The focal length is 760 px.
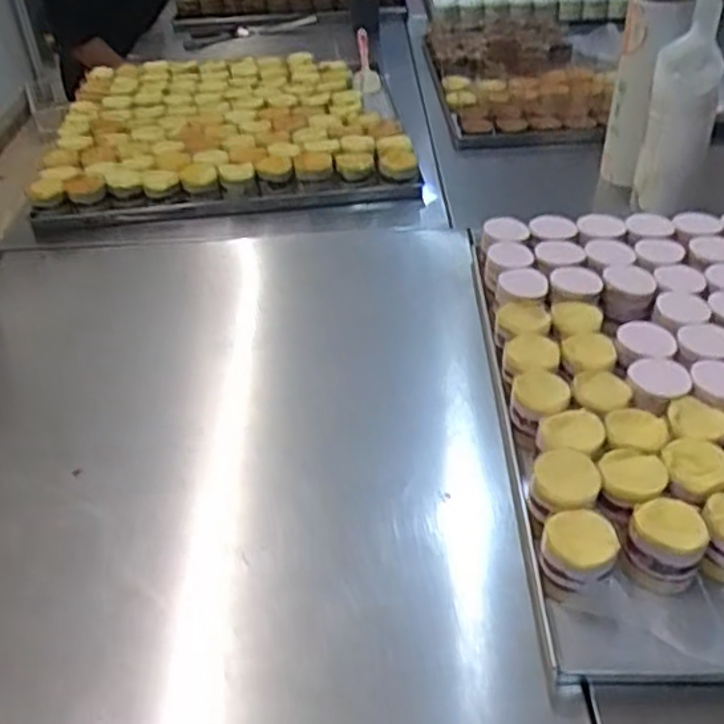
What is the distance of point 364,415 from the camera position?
2.776ft

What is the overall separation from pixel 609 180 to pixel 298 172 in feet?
1.61

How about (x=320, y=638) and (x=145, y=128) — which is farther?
(x=145, y=128)

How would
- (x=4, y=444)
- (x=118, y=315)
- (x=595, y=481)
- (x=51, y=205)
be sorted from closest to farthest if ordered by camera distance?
1. (x=595, y=481)
2. (x=4, y=444)
3. (x=118, y=315)
4. (x=51, y=205)

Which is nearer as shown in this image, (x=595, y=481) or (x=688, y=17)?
(x=595, y=481)

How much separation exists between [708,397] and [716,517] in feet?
0.49

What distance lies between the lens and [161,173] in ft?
3.85

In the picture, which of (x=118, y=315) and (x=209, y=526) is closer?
(x=209, y=526)

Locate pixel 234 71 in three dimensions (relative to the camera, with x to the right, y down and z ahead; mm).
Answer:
(-254, -579, 1523)

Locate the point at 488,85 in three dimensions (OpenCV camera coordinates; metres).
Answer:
(0.244, -0.534, 1.479)

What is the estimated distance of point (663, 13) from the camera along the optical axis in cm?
103.9

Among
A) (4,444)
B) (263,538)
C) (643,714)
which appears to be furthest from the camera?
(4,444)

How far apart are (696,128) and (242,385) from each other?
70.1cm

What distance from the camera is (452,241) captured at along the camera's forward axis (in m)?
1.04

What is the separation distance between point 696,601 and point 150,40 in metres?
2.08

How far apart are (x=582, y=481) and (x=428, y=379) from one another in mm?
276

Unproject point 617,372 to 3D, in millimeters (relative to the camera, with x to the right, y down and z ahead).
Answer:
(256, 11, 767)

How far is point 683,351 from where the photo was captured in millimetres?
780

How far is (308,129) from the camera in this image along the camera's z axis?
4.152ft

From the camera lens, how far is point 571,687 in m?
0.57

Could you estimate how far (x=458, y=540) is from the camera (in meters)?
0.69

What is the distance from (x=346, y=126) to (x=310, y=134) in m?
0.06

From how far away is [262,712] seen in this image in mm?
580
